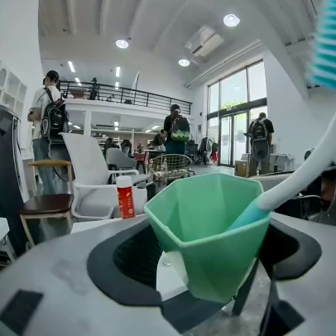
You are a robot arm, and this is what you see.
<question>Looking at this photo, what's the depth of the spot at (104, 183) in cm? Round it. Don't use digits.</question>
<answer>One hundred fifteen centimetres</answer>
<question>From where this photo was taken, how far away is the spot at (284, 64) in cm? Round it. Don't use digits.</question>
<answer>One hundred three centimetres</answer>
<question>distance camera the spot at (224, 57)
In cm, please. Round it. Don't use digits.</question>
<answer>Three hundred sixty-nine centimetres</answer>
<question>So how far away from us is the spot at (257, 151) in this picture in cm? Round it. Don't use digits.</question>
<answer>One hundred ninety-seven centimetres</answer>
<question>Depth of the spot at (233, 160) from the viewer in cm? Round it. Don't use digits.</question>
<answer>Four hundred seventy-five centimetres</answer>
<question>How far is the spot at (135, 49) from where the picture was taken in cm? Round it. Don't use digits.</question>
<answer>Four hundred sixty-six centimetres</answer>
